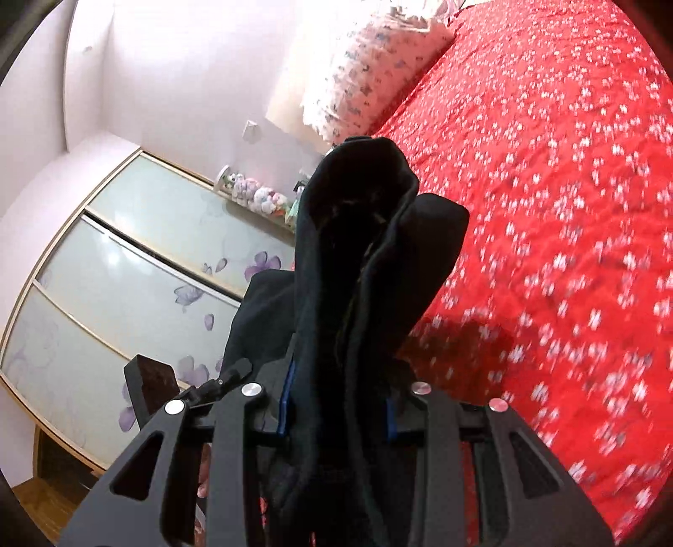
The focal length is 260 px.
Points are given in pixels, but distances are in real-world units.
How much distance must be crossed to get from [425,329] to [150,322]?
1823 millimetres

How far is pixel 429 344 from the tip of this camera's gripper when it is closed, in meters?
0.13

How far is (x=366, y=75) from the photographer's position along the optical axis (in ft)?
2.28

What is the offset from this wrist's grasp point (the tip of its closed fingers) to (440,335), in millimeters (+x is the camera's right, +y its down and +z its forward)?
(93, 18, 89)

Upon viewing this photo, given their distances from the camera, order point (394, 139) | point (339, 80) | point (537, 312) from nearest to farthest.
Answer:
point (537, 312) < point (394, 139) < point (339, 80)

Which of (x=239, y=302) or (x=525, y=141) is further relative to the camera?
(x=239, y=302)

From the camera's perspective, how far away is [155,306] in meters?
1.49

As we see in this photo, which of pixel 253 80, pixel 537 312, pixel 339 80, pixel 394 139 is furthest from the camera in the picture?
pixel 253 80

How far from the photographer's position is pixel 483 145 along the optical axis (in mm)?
269

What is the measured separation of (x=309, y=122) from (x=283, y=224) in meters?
1.27

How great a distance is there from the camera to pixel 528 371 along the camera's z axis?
0.13 metres

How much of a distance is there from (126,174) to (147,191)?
1.135ft

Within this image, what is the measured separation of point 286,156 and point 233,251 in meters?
0.88

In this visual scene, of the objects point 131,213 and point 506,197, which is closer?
point 506,197

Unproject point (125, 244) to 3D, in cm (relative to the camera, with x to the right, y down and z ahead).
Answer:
(-163.6, -23.8, 150.6)

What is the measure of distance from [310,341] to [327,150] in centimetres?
177.7

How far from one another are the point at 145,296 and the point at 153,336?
0.988 ft

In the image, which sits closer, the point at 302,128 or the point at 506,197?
the point at 506,197

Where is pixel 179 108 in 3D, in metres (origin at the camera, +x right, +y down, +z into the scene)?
(-1.326, -1.400, 1.547)

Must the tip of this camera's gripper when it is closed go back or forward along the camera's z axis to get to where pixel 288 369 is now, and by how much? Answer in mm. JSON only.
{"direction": "back", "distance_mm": 36}

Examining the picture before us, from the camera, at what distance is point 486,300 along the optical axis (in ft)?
0.62

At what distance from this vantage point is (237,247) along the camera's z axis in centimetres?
204.8

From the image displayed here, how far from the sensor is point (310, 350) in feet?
0.31

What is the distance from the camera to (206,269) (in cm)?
182.2

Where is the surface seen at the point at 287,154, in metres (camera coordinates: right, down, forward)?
(-0.389, -0.944, 1.849)

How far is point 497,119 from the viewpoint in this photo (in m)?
0.26

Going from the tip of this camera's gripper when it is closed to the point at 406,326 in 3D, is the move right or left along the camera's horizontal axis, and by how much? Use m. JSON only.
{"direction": "right", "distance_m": 0.032}
